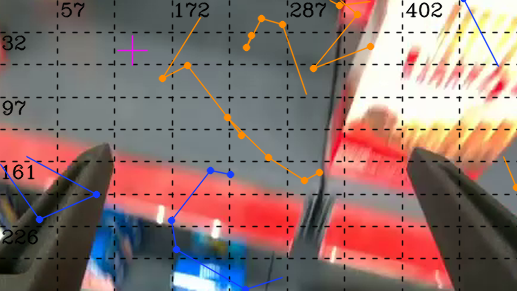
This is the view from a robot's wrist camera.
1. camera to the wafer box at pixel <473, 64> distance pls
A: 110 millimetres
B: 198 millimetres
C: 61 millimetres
B: 198 millimetres
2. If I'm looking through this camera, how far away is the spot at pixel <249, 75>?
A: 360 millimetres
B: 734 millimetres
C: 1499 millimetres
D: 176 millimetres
A: 360 millimetres
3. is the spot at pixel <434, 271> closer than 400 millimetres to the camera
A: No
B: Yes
B: Yes
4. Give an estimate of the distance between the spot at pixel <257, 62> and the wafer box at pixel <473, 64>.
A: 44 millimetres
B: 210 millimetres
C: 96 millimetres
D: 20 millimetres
B: 210 millimetres
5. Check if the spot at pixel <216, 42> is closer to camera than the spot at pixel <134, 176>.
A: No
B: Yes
A: No
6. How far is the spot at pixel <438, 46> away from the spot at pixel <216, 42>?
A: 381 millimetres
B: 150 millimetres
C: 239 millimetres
C: 239 millimetres
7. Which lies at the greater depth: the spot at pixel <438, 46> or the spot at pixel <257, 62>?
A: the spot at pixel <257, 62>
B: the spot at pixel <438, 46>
A: the spot at pixel <257, 62>
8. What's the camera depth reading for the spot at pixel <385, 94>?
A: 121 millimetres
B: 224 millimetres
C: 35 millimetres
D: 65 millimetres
B: 224 millimetres
